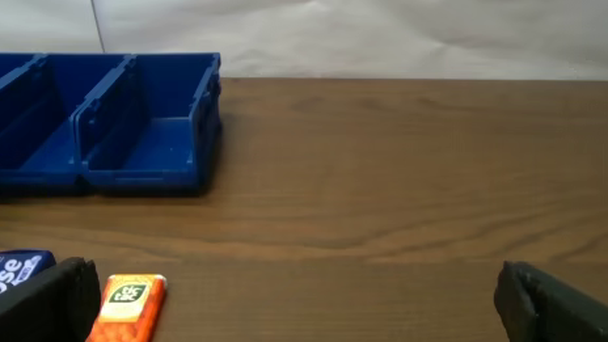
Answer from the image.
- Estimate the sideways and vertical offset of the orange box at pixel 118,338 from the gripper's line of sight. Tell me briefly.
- Translate 0.109 m to the left and 0.150 m down.
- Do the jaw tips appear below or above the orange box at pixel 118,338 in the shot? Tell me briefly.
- In the shot, the jaw tips are above the orange box at pixel 118,338.
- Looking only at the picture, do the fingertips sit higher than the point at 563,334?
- Yes.
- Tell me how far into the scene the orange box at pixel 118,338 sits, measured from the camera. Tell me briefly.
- Maybe 0.248 m.
